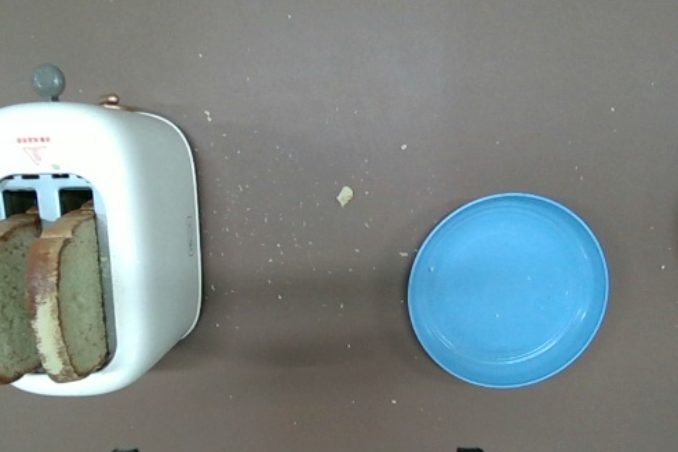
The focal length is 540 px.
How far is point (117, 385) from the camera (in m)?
0.41
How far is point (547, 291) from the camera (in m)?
0.54
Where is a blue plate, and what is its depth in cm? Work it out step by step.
Pixel: (509, 280)
Endpoints: (408, 290), (608, 290)
Span in pixels = 608 - 408 = 200 px
Physical span ≈ 19.7 cm
Depth = focal length · physical span / span in pixels = 540 · 19.7 / 200 = 53.2 cm
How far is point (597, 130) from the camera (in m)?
0.52
